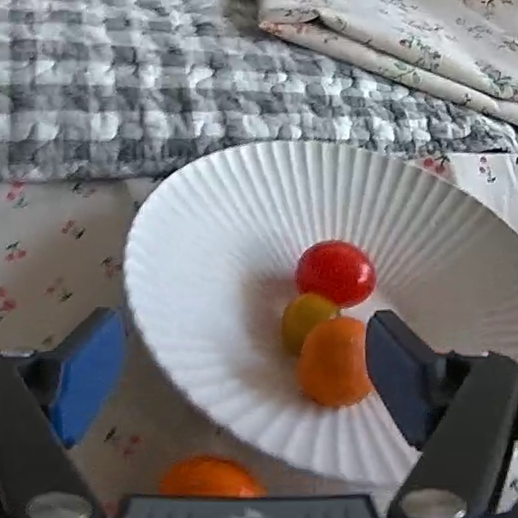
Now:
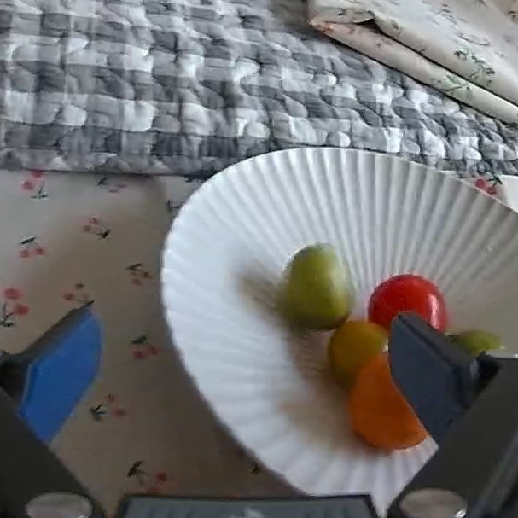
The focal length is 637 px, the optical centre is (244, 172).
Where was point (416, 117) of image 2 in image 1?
[365, 105]
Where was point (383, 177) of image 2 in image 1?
[330, 165]
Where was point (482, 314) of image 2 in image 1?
[429, 285]
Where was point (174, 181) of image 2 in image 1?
[139, 182]
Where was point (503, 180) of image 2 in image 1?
[452, 158]
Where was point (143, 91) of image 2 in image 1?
[107, 103]
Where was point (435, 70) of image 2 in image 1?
[382, 59]
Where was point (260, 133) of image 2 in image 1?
[216, 132]
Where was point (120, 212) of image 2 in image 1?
[93, 213]
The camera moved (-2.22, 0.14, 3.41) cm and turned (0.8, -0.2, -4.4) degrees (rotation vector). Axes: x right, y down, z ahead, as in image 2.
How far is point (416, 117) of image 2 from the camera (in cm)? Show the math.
In image 1: (365, 105)
Lens distortion: too large to triangulate
Depth by eye: about 39.2 cm
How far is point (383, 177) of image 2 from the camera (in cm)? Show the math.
In image 1: (330, 165)
Lens distortion: small
Without the rotation = (330, 165) rotated by (-0.8, 0.2, 4.4) degrees = (332, 181)
Shift in x = 332 - 383 = -51 px
Pixels from centre = 332 - 244 = 88 px
Depth = (focal length * move right - pixels from centre * move ahead) / shift = (637 * (-2.22) - 88 * 3.41) / (-51) = (-1414.14 - 300.08) / (-51) = -1714.22 / (-51) = 33.6 cm
